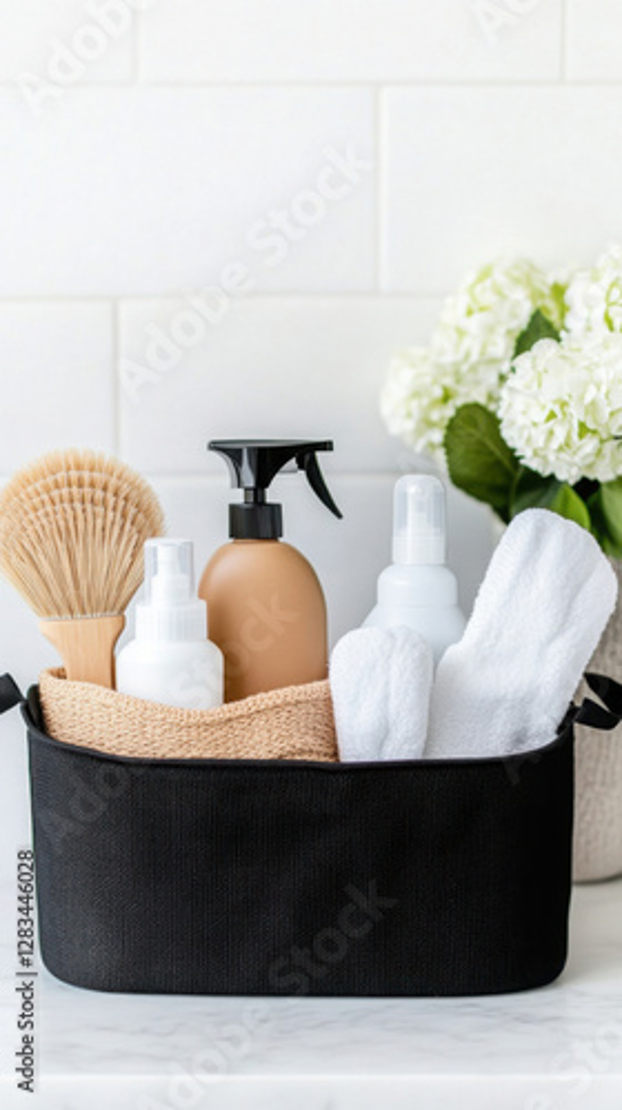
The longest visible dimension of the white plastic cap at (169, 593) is 5.7 cm.
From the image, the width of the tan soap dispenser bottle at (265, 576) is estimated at 6.8 cm.
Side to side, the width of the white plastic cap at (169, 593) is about 2.8 cm.
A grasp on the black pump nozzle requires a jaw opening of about 8.2 cm.
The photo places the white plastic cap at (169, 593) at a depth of 107.3 cm.
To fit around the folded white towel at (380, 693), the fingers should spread 5.6 cm.
